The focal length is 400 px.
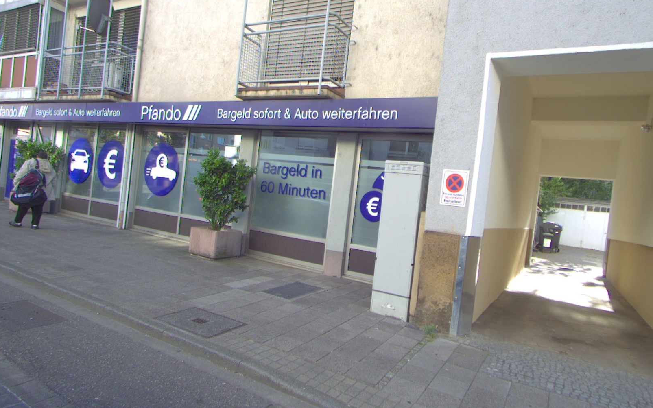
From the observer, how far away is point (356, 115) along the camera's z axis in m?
6.32

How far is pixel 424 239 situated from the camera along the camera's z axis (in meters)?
4.70

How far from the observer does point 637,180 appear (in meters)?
8.35

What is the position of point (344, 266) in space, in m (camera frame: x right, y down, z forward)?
(0.32, 1.03, 6.91)

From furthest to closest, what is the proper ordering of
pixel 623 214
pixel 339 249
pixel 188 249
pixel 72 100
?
1. pixel 72 100
2. pixel 623 214
3. pixel 188 249
4. pixel 339 249

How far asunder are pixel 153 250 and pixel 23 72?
7.76m

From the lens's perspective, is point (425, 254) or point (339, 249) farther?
point (339, 249)

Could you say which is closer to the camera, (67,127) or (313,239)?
(313,239)

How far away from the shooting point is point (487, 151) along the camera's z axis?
453cm

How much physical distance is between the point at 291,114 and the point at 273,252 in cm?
250

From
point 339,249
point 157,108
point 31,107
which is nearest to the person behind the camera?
point 339,249

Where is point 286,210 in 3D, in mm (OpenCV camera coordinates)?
(-754, 114, 7771)

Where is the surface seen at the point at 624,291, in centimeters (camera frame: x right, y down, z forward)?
(683, 194, 879)

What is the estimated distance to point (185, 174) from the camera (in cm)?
906

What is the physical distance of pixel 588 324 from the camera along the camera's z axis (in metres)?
5.72

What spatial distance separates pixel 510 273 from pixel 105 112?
32.5ft

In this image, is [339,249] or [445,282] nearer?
[445,282]

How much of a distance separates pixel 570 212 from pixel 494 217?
952 inches

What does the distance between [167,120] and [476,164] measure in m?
6.64

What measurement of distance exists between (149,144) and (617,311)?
34.9ft

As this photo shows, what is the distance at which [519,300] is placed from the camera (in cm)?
705

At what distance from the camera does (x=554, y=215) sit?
26258 mm

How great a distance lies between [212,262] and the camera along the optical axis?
7204mm
